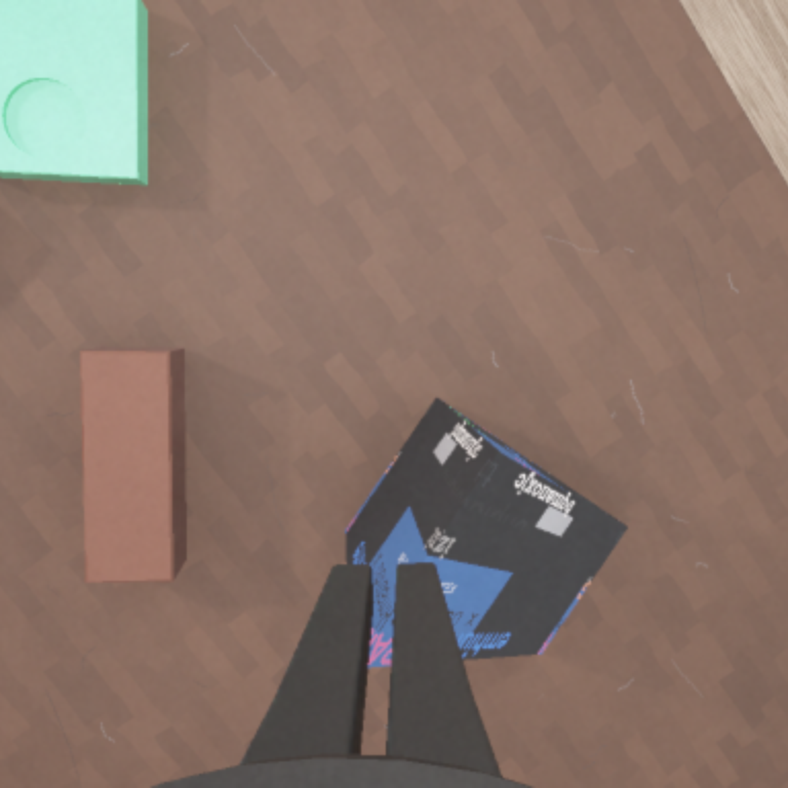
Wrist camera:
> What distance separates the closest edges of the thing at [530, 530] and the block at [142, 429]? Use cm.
6.2
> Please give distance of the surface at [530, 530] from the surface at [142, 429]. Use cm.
14.3
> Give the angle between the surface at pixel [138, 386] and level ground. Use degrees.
0
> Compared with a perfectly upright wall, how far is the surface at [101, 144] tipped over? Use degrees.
90
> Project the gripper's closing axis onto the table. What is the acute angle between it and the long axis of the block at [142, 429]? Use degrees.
88
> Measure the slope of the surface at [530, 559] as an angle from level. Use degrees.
53
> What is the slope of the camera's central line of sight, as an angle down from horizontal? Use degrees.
83
